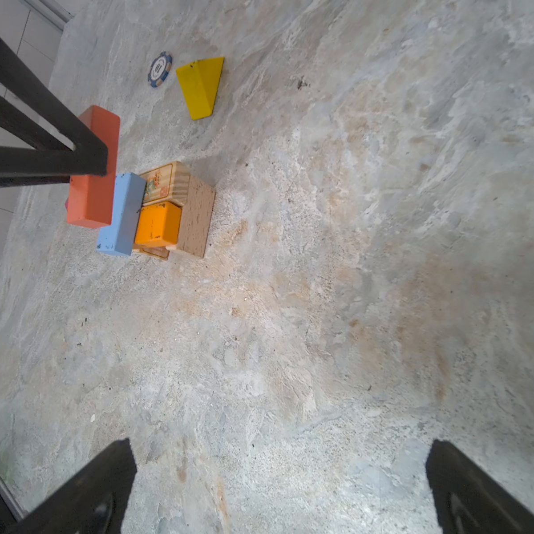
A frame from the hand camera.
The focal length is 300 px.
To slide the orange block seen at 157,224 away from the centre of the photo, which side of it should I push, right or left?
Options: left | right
right
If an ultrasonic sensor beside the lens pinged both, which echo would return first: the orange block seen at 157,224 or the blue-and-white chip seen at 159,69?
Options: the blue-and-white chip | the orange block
the orange block
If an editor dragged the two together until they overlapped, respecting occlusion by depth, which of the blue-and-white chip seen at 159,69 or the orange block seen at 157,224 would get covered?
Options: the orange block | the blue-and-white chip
the blue-and-white chip
